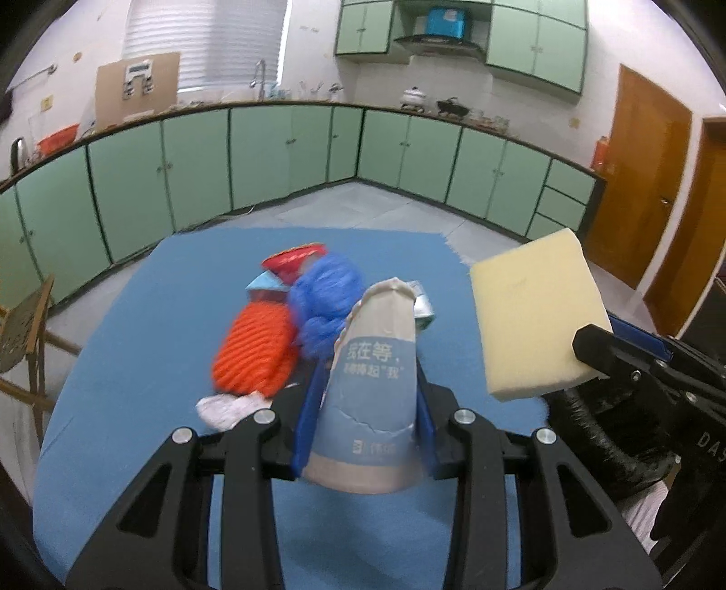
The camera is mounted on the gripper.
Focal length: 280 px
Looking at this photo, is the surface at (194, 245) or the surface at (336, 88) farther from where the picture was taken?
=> surface at (336, 88)
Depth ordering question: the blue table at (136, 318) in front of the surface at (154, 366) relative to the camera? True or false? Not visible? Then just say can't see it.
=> False.
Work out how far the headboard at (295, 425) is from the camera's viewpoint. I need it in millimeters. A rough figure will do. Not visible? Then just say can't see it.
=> can't see it
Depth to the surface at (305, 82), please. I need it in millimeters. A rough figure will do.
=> 2000
